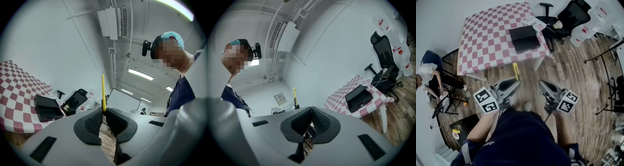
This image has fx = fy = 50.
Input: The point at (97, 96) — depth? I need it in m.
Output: 3.18 m
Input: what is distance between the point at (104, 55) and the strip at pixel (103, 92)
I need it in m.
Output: 2.42 m
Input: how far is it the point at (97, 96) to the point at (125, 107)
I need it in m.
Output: 2.05 m
